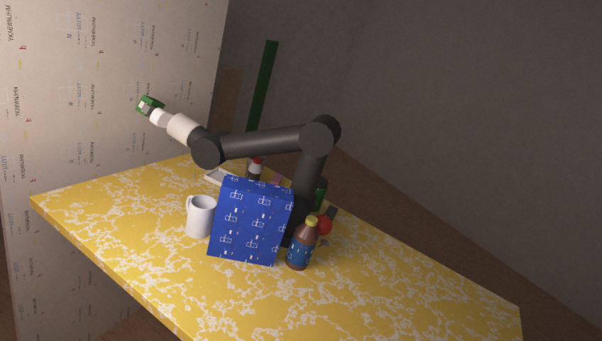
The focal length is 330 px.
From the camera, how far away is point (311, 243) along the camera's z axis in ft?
2.651

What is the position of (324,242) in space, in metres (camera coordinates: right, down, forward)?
(0.069, 0.216, 0.978)

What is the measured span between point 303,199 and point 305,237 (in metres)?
0.105

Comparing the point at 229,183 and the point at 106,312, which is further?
the point at 106,312

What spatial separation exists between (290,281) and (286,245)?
11.9 cm

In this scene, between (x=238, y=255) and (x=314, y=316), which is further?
(x=238, y=255)

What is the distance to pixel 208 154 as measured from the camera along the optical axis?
84.9 cm

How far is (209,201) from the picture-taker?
0.862m

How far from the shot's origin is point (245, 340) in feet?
2.081

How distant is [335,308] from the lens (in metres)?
0.771

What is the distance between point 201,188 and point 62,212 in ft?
1.208

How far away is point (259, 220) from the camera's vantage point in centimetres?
76.1

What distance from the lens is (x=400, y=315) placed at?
81.1 centimetres

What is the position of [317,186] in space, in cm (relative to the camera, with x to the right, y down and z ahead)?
(5.4, 5.2, 106.4)

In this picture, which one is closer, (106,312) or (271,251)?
(271,251)

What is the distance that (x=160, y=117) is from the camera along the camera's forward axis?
0.851 meters

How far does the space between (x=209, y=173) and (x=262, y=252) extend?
42.7 cm

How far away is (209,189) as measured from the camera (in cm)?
105.6

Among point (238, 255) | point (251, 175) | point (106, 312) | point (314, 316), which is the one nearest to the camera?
point (314, 316)

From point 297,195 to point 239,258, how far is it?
0.709ft

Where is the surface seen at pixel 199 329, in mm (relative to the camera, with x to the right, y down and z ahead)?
(-195, 305, 628)

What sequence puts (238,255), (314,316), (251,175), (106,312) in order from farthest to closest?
(106,312)
(251,175)
(238,255)
(314,316)

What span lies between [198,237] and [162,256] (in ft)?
0.344
